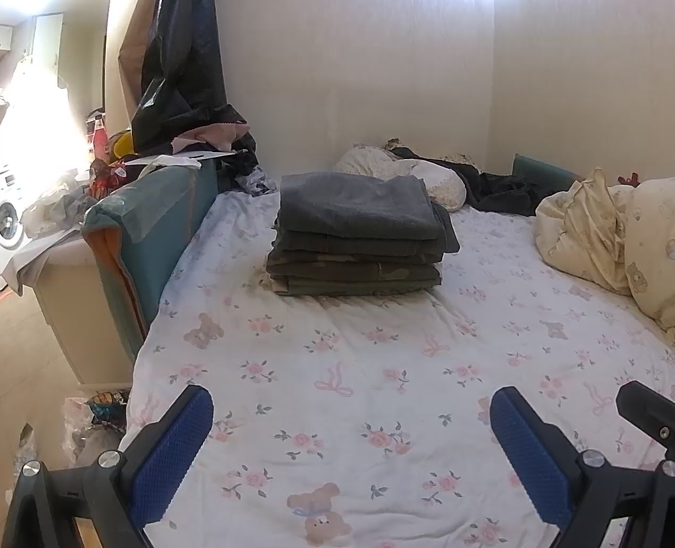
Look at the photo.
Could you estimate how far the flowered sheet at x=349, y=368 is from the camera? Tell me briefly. The depth is 43.0 cm.
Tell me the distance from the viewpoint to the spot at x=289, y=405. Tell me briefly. It's 36.7 cm away.
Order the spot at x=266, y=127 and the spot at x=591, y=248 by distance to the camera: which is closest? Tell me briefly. The spot at x=591, y=248 is closest.
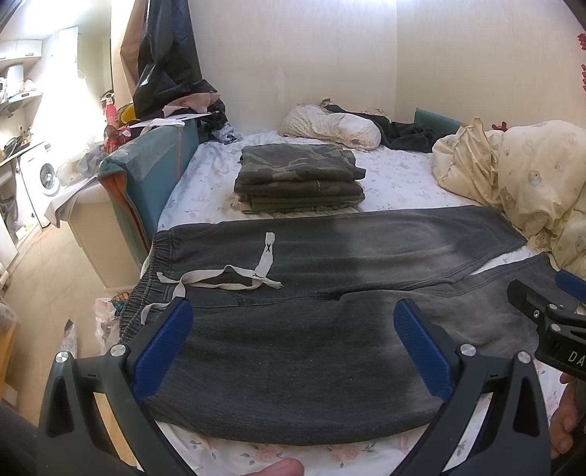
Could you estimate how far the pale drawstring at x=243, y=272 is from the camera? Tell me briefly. The depth is 38.9 cm.
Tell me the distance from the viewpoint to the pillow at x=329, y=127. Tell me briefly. It's 116.3 cm away.
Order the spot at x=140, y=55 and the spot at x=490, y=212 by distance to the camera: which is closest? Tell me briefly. The spot at x=490, y=212 is closest.
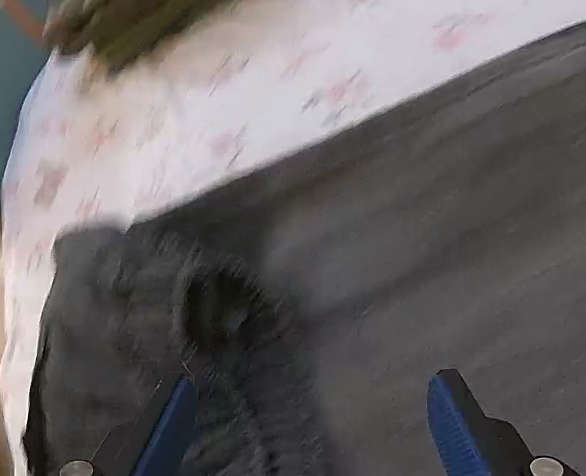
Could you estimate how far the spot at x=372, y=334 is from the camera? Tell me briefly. The depth is 22.1 cm.
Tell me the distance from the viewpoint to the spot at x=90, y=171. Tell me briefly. It's 46.3 cm away.
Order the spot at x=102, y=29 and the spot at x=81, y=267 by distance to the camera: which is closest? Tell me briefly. The spot at x=81, y=267 is closest.
